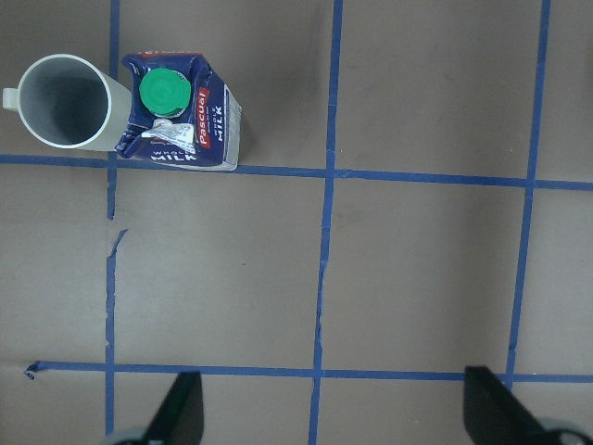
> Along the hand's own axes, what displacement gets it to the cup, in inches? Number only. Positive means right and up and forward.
[-10.2, 5.9, 12.7]
